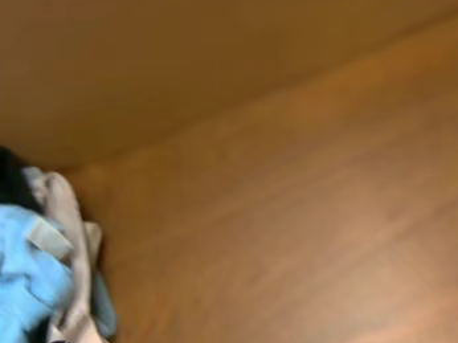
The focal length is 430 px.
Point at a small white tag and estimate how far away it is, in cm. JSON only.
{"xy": [49, 240], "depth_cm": 43.2}
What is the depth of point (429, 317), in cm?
49.1
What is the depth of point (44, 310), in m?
0.411
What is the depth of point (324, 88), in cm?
63.5
